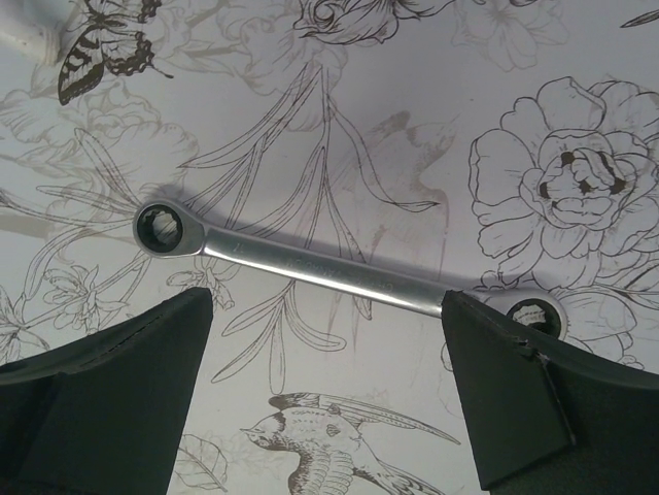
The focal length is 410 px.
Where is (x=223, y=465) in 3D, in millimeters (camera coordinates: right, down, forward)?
(-65, 129, 241)

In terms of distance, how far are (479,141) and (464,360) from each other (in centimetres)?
12.3

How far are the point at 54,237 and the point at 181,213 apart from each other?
8.5cm

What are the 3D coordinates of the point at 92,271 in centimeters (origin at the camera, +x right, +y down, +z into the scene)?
(-14.0, 1.3, 23.3)

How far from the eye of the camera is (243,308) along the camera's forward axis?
227mm

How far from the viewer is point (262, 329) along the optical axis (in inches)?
8.95

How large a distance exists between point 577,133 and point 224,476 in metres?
0.27

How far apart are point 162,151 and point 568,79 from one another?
212 millimetres

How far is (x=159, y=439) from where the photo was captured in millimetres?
105

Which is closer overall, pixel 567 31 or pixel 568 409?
pixel 568 409

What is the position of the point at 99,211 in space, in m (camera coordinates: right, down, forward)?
(-0.132, -0.021, 0.228)

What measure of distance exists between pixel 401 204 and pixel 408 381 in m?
0.10

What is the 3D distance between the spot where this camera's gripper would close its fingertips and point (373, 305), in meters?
0.08

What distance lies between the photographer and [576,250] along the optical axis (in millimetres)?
206

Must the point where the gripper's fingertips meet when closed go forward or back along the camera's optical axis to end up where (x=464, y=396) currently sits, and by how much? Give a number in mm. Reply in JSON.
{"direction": "back", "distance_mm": 23}

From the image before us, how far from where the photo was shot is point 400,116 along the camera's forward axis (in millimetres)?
206

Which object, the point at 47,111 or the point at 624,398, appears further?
the point at 47,111

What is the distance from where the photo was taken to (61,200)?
0.751ft

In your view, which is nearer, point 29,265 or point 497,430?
point 497,430

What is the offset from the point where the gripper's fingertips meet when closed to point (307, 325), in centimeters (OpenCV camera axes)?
(-0.8, 2.4, 7.6)

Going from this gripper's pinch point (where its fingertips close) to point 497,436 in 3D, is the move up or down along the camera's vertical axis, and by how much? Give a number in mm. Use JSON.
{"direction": "down", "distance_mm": 29}

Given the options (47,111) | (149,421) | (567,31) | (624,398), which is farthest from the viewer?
(47,111)

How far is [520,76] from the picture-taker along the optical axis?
0.650ft

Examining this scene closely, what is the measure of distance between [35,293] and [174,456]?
18.2cm

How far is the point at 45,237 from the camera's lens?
9.16 inches

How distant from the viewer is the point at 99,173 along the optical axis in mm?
225

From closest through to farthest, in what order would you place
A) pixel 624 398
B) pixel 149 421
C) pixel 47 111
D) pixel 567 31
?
pixel 624 398 < pixel 149 421 < pixel 567 31 < pixel 47 111
